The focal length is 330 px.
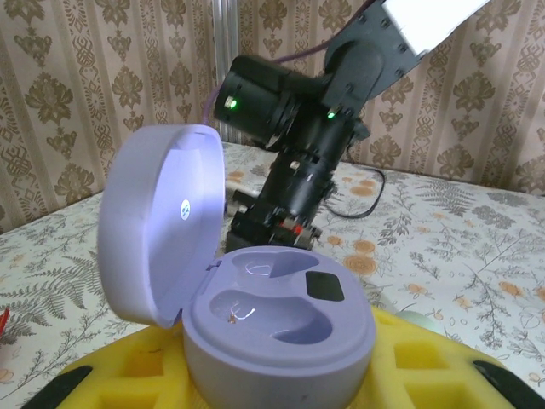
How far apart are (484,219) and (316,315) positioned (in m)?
0.535

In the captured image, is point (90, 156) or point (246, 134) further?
point (90, 156)

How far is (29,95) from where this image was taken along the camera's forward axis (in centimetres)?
45.7

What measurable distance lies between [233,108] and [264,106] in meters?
0.027

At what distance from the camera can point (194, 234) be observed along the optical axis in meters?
0.091

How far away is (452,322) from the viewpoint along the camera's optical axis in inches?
12.48

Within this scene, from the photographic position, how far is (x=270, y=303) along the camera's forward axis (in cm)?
7.1

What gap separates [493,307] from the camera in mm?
337

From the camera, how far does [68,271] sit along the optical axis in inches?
14.88

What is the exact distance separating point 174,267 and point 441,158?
0.717 meters

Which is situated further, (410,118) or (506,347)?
(410,118)

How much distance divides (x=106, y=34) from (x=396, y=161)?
23.74 inches

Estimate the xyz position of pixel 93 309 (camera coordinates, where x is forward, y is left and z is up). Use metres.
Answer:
(0.326, 0.180, -0.104)

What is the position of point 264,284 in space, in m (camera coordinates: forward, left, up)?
(0.077, 0.003, -0.018)

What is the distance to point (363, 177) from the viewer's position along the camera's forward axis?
25.43 inches

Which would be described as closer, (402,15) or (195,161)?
(195,161)

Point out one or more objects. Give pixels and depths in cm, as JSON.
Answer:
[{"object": "charging case", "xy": [281, 327], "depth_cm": 6.8}]

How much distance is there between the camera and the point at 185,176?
0.084 m
